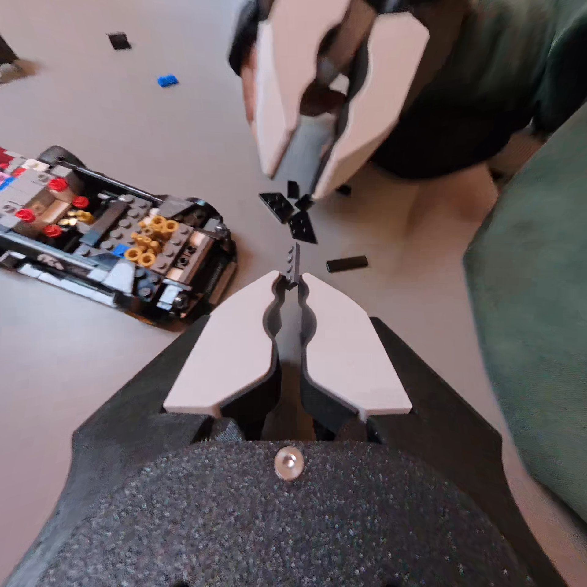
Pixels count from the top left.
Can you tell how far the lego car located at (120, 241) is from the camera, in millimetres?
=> 137 mm.
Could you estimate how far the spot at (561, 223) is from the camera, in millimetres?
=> 156 mm.
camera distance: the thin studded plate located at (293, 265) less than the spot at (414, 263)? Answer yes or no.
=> Yes.
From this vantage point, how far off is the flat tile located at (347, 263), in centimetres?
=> 18.2 cm.
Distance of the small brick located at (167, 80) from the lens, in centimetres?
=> 22.5 cm.
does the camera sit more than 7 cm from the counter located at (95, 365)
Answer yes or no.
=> Yes.
